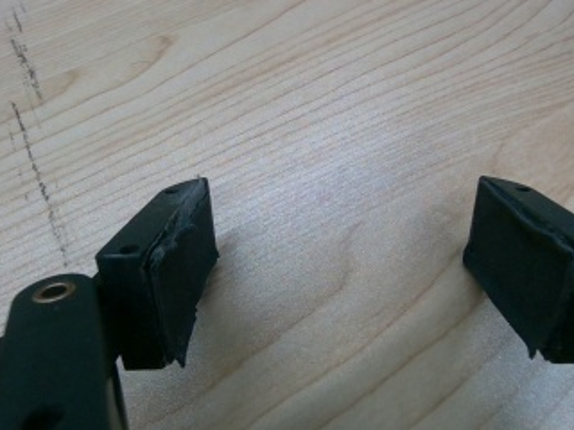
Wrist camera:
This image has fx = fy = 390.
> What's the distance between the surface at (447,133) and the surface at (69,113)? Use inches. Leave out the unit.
4.7
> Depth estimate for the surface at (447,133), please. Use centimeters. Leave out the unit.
11.8
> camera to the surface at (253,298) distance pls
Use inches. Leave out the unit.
3.9
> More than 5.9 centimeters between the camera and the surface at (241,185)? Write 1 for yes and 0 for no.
1
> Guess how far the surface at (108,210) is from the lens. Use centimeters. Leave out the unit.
11.3
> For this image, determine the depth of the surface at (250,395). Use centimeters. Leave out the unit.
8.9
